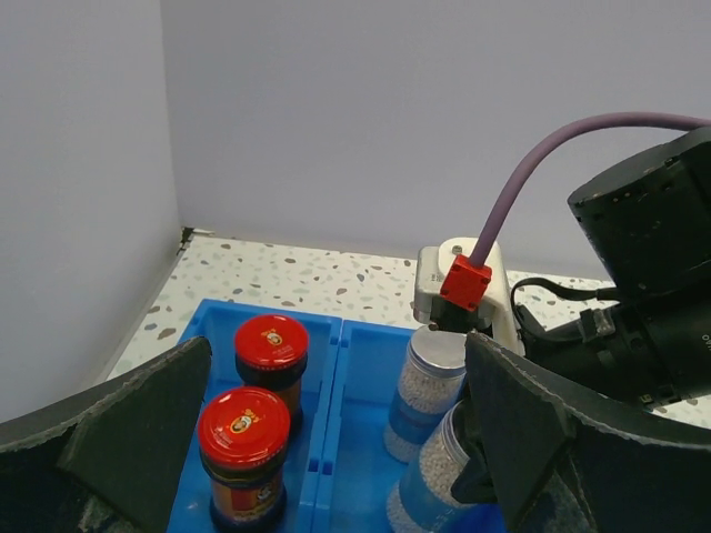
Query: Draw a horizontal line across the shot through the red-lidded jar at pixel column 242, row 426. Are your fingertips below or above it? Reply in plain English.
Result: In the shot, the fingertips are above the red-lidded jar at pixel column 242, row 426.
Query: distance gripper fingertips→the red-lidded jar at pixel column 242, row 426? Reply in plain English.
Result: Straight-line range from the fingertips to the red-lidded jar at pixel column 242, row 426: 203 mm.
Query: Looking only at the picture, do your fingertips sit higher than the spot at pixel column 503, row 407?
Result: Yes.
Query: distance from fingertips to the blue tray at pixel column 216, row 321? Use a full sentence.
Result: Right now, the blue tray at pixel column 216, row 321 is 350 mm from the gripper tips.
